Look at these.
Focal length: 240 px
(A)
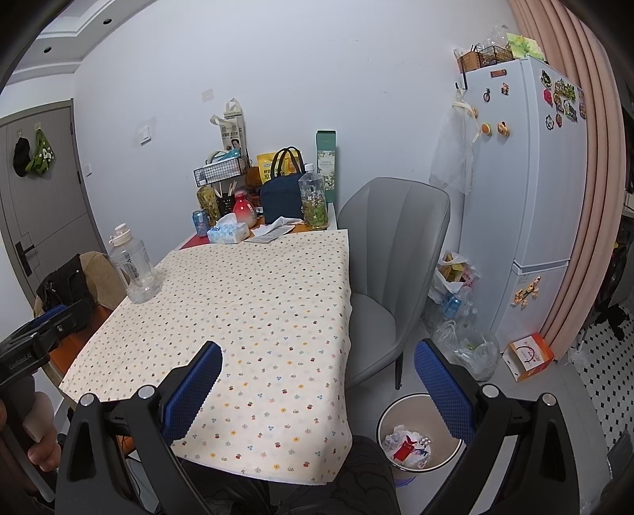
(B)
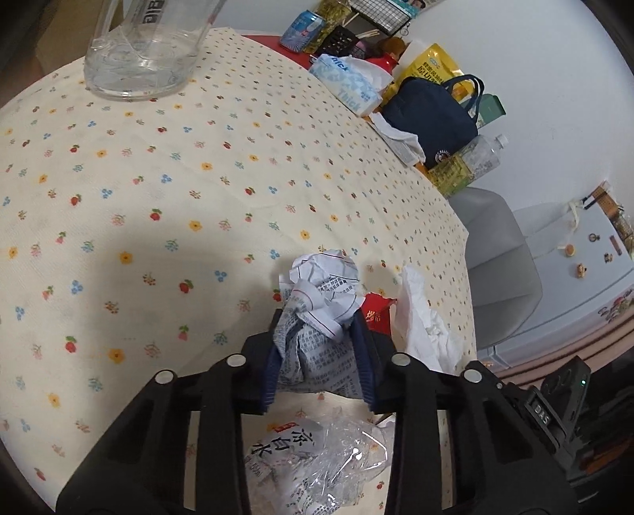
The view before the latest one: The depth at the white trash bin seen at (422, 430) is 64.9 cm.
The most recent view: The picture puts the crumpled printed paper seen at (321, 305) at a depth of 11.0 cm.
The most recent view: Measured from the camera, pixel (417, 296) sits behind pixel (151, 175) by 5.5 cm.
